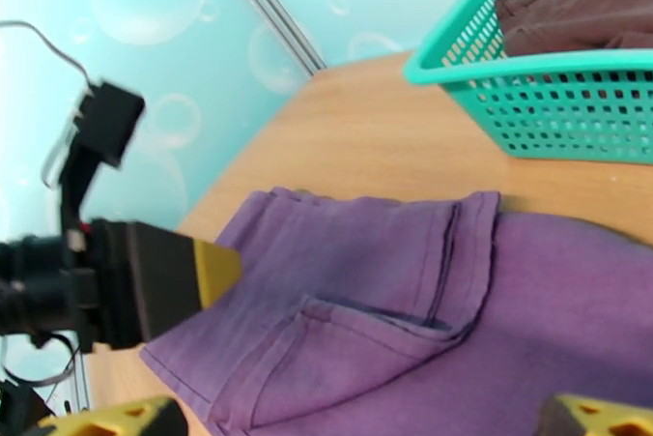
> Is the purple cloth at pixel (391,341) less than 6 cm from where the fingers end?
Nope.
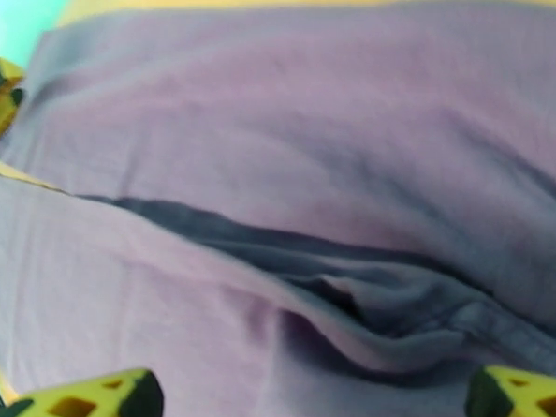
> Is the cloth at pixel (325,212) less than 20 cm from where the fingers end?
Yep.
